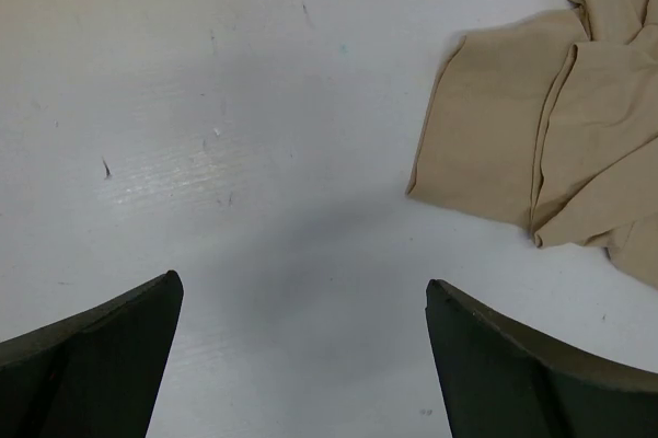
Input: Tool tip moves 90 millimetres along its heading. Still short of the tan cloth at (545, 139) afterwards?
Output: Yes.
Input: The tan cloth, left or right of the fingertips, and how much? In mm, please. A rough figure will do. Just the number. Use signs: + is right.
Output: 173
